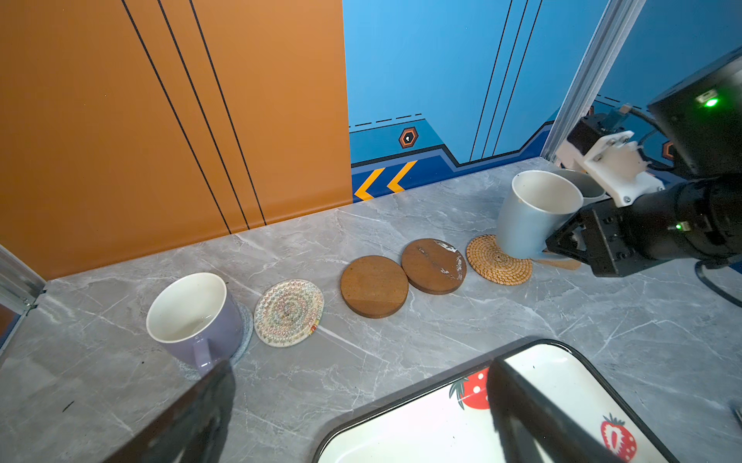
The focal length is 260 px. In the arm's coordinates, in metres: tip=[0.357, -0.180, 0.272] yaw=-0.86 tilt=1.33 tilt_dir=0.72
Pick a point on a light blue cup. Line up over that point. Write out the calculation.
Light blue cup: pixel (530, 216)
Going straight down, the gripper lands: below the picture
Offset right in the picture ≈ 0.216 m
Offset up in the picture ≈ 0.218 m
Picture right, in the arm's axes = (cos(yaw), sin(yaw)) = (cos(-0.86), sin(-0.86)) = (0.652, -0.758)
Picture up, in the arm's axes = (-sin(yaw), cos(yaw)) = (0.758, 0.652)
Move = offset right × picture right + offset up × picture up = 0.216 × (0.652, -0.758) + 0.218 × (0.758, 0.652) = (0.306, -0.022) m
New position = tip + move = (0.357, -0.180) + (0.306, -0.022) = (0.663, -0.202) m
Distance to move = √(0.306² + (-0.022)²) = 0.307 m
Lined up before the move (within 0.02 m)? 0.307 ≥ 0.02, so no
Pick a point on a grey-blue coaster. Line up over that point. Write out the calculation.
Grey-blue coaster: pixel (246, 330)
Going straight down, the gripper lands: below the picture
Offset right in the picture ≈ -0.165 m
Offset up in the picture ≈ 0.158 m
Picture right, in the arm's axes = (cos(yaw), sin(yaw)) = (cos(-0.86), sin(-0.86)) = (0.652, -0.758)
Picture up, in the arm's axes = (-sin(yaw), cos(yaw)) = (0.758, 0.652)
Move = offset right × picture right + offset up × picture up = -0.165 × (0.652, -0.758) + 0.158 × (0.758, 0.652) = (0.012, 0.228) m
New position = tip + move = (0.357, -0.180) + (0.012, 0.228) = (0.369, 0.048) m
Distance to move = √(0.012² + 0.228²) = 0.228 m
Lined up before the move (within 0.02 m)? 0.228 ≥ 0.02, so no
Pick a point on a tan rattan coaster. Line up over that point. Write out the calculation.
Tan rattan coaster: pixel (495, 262)
Going straight down, the gripper lands: below the picture
Offset right in the picture ≈ 0.237 m
Offset up in the picture ≈ 0.267 m
Picture right, in the arm's axes = (cos(yaw), sin(yaw)) = (cos(-0.86), sin(-0.86)) = (0.652, -0.758)
Picture up, in the arm's axes = (-sin(yaw), cos(yaw)) = (0.758, 0.652)
Move = offset right × picture right + offset up × picture up = 0.237 × (0.652, -0.758) + 0.267 × (0.758, 0.652) = (0.357, -0.006) m
New position = tip + move = (0.357, -0.180) + (0.357, -0.006) = (0.714, -0.186) m
Distance to move = √(0.357² + (-0.006)²) = 0.357 m
Lined up before the move (within 0.02 m)? 0.357 ≥ 0.02, so no
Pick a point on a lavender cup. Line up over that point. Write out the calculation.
Lavender cup: pixel (197, 316)
Going straight down, the gripper lands: below the picture
Offset right in the picture ≈ -0.232 m
Offset up in the picture ≈ 0.166 m
Picture right, in the arm's axes = (cos(yaw), sin(yaw)) = (cos(-0.86), sin(-0.86)) = (0.652, -0.758)
Picture up, in the arm's axes = (-sin(yaw), cos(yaw)) = (0.758, 0.652)
Move = offset right × picture right + offset up × picture up = -0.232 × (0.652, -0.758) + 0.166 × (0.758, 0.652) = (-0.025, 0.284) m
New position = tip + move = (0.357, -0.180) + (-0.025, 0.284) = (0.332, 0.104) m
Distance to move = √((-0.025)² + 0.284²) = 0.285 m
Lined up before the move (within 0.02 m)? 0.285 ≥ 0.02, so no
